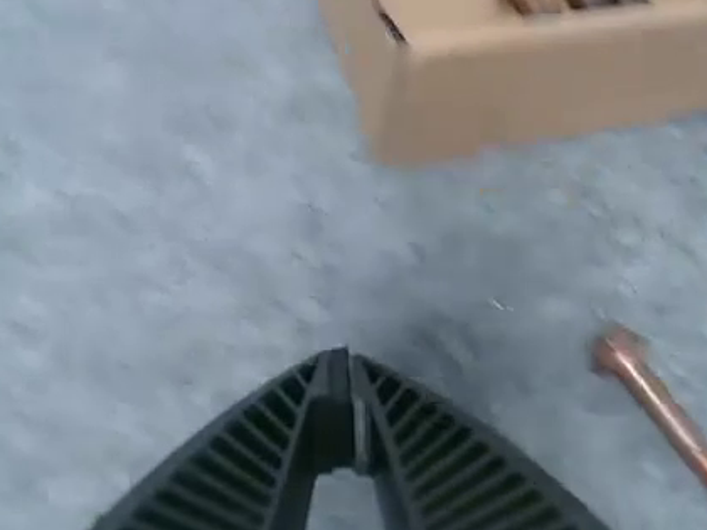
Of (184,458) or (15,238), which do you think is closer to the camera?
(184,458)

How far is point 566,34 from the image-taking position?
0.248m

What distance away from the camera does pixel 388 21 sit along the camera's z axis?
24.2 centimetres

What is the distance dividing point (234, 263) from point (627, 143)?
0.167m

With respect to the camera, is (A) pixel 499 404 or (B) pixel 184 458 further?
(A) pixel 499 404

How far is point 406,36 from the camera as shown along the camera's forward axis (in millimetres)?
235

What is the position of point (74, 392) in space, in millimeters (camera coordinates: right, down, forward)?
(-83, 38, 235)

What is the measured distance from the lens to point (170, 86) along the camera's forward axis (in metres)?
0.291

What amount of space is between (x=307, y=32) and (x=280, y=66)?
22mm

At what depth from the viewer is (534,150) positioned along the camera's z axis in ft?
0.980

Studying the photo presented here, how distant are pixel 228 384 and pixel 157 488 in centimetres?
14.5

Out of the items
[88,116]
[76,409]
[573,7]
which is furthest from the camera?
[573,7]

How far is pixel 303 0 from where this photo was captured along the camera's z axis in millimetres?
322

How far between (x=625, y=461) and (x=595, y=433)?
0.042 ft

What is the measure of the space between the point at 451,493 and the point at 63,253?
0.195 metres

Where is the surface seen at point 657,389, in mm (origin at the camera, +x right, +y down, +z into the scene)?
(100, 41, 246)

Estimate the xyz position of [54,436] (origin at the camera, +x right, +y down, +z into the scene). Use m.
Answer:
(-0.087, 0.050, 0.229)

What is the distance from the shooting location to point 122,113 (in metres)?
0.283

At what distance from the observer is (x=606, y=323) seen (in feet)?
0.873

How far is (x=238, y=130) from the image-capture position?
28.6 cm

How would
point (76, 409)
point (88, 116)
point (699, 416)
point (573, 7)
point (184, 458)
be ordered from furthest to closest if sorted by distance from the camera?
point (573, 7) > point (88, 116) > point (699, 416) > point (76, 409) > point (184, 458)

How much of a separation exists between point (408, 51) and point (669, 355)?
5.49 inches

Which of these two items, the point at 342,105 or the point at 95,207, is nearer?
the point at 95,207
